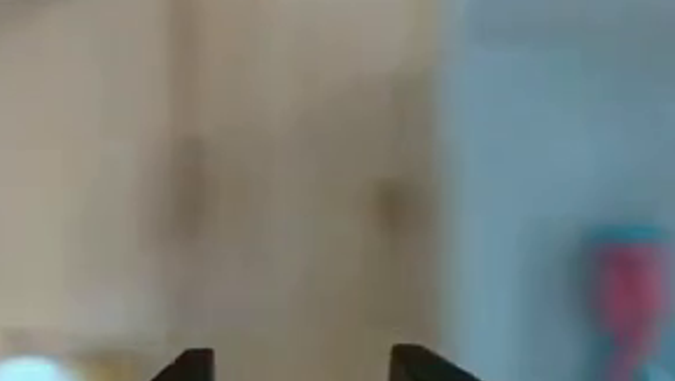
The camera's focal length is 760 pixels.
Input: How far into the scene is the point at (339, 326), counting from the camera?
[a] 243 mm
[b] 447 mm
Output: [a]
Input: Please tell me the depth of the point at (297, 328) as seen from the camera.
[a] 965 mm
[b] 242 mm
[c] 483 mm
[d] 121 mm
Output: [b]
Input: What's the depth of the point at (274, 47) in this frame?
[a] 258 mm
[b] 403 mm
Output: [a]
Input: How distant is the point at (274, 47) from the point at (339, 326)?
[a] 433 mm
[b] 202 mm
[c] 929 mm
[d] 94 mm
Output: [d]
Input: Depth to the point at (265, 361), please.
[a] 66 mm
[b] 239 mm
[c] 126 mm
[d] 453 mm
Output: [b]
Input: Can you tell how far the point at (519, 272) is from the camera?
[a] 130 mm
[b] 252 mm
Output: [b]
